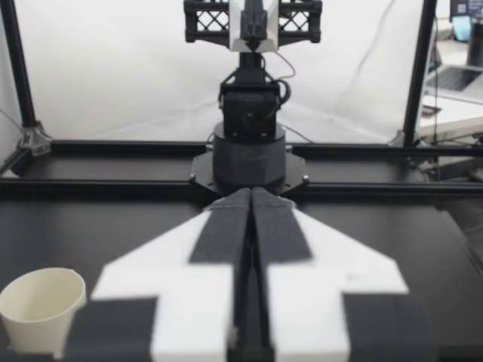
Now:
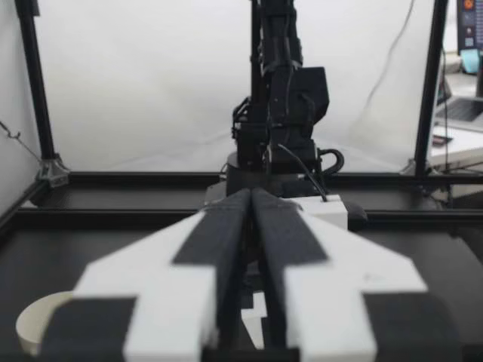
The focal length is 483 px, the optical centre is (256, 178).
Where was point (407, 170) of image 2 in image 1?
[395, 141]
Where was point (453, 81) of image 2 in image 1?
[445, 48]
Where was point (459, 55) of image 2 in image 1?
[451, 21]
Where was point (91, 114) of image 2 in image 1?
[73, 80]
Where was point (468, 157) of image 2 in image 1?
[456, 129]
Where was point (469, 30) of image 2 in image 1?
out of view
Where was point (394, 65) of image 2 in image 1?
[385, 34]
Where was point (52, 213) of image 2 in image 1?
[34, 183]
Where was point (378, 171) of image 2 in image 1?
[366, 142]
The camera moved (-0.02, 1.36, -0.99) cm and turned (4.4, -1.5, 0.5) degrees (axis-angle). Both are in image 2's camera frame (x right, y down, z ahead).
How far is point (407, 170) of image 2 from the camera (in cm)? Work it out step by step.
Same point in image 1: (395, 141)
Lens distortion: small
Without the rotation = (395, 141) rotated by (-4.4, 1.5, -0.5) degrees = (408, 177)
Shift in y = 177 - 170 = 7 px, too small to triangulate
Estimated depth ≈ 90.0 cm
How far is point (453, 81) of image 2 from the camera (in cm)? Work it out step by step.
Same point in image 1: (445, 48)
Lens distortion: small
Without the rotation = (445, 48) rotated by (-4.4, 1.5, -0.5) degrees = (455, 84)
Shift in y = 84 - 81 = 3 px, too small to triangulate
Estimated depth ≈ 158.0 cm
